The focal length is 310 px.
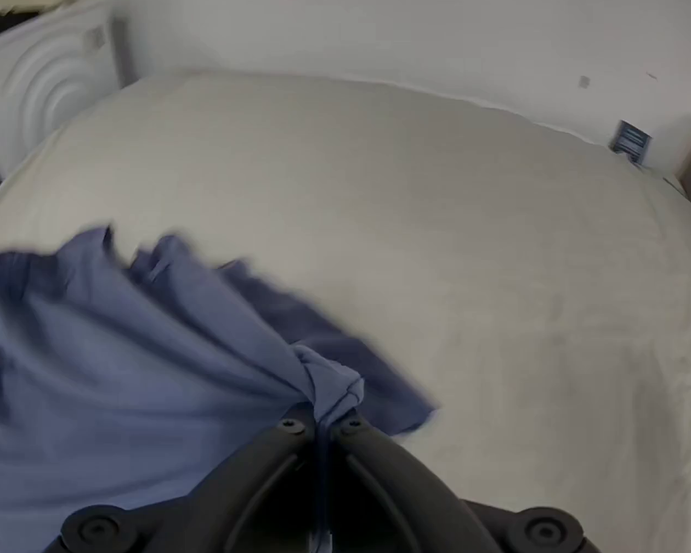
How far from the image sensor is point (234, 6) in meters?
0.646

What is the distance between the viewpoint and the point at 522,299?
34.7cm

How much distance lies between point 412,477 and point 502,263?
1.230 feet

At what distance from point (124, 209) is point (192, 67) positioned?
72.0 cm

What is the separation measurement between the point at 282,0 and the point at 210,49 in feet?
0.917

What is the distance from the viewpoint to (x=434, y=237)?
398mm

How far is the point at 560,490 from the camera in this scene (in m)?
0.206

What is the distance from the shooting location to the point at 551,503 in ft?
0.653

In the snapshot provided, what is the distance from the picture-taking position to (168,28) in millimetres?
674

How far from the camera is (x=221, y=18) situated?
672mm

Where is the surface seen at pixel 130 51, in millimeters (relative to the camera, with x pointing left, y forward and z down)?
(727, 709, -780)

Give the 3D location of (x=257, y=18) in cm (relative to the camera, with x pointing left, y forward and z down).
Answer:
(24.3, 67.9, -75.4)

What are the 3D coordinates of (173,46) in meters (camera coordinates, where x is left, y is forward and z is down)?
(0.545, 0.721, -0.749)

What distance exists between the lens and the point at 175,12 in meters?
0.636

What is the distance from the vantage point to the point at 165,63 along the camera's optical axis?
0.763m
